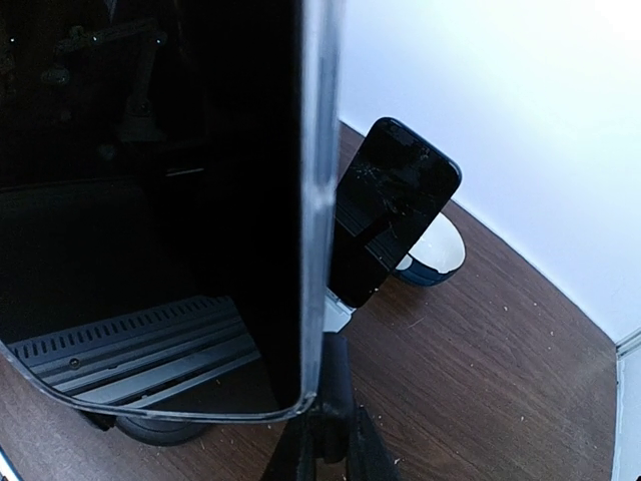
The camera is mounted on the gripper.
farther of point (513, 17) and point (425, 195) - point (513, 17)
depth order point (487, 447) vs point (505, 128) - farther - point (505, 128)
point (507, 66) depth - 458 mm
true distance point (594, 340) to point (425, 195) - 583 mm
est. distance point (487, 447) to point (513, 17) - 615 mm
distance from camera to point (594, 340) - 498 mm
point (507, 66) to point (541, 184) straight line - 215 mm
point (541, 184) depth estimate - 518 mm
